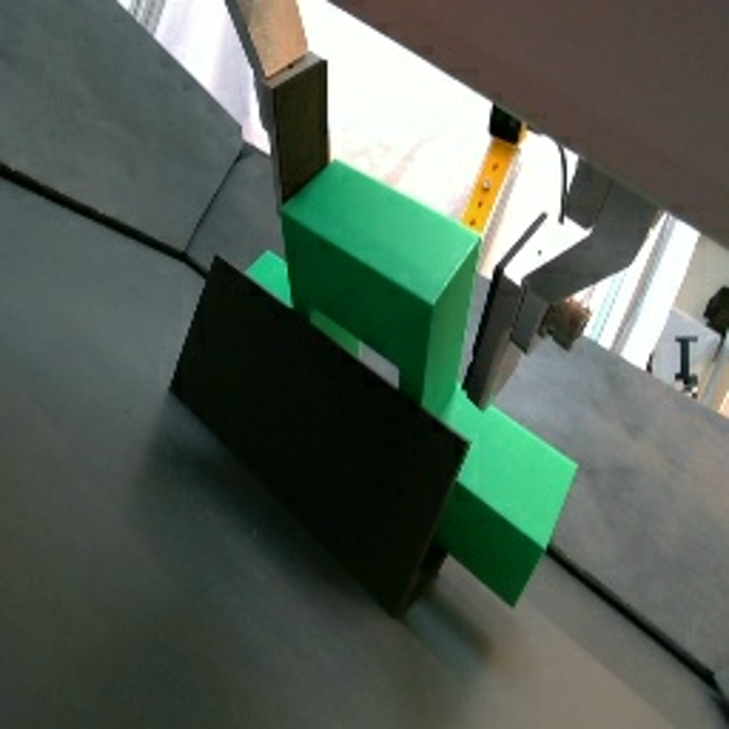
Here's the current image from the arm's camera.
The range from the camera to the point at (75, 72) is 0.414 metres.
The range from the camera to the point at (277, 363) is 0.170 metres.
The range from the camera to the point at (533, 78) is 0.061 metres.
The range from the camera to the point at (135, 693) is 0.076 metres.
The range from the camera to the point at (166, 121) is 0.516 metres.
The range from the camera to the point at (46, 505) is 0.100 metres.
